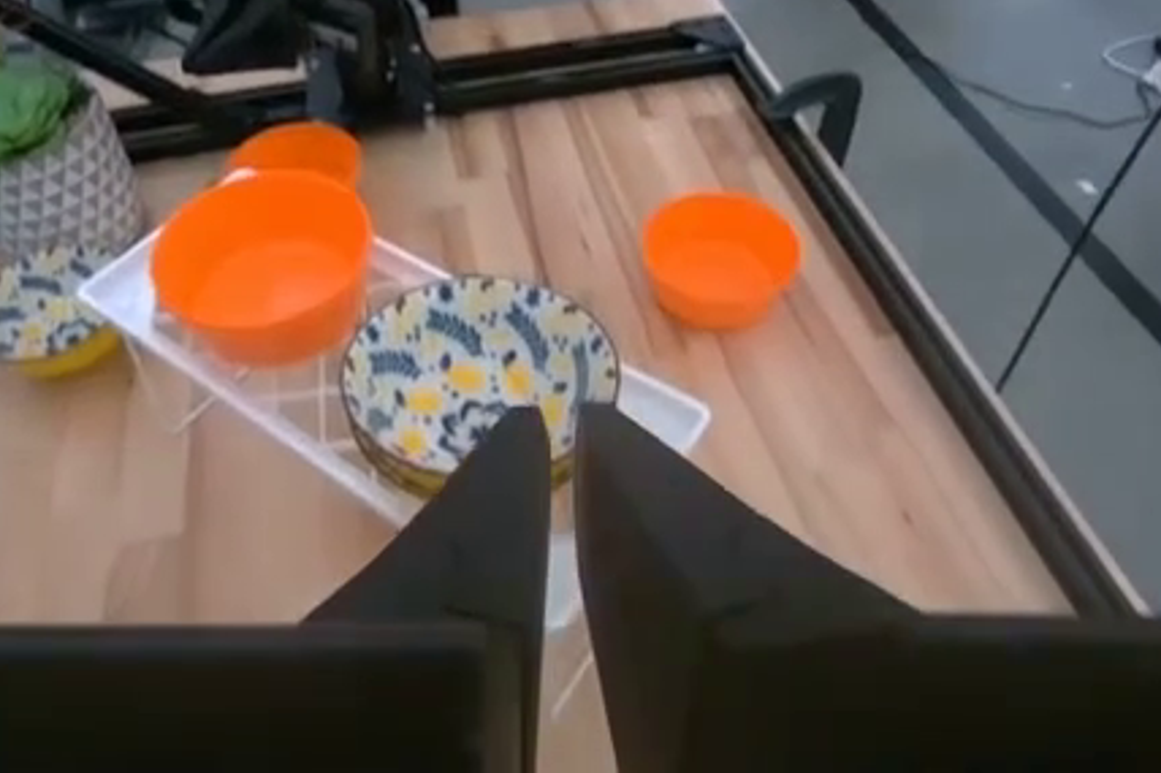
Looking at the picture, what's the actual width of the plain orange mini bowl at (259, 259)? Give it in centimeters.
The physical width of the plain orange mini bowl at (259, 259) comes out to 11.5 centimeters.
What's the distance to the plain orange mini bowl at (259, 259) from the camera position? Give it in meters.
The distance between the lens and the plain orange mini bowl at (259, 259) is 0.520 meters.
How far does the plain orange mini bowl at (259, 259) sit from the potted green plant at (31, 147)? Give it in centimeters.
From the potted green plant at (31, 147) to the plain orange mini bowl at (259, 259) it is 27.0 centimeters.
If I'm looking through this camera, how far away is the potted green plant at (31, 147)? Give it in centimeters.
Looking through the camera, the potted green plant at (31, 147) is about 66.5 centimeters away.
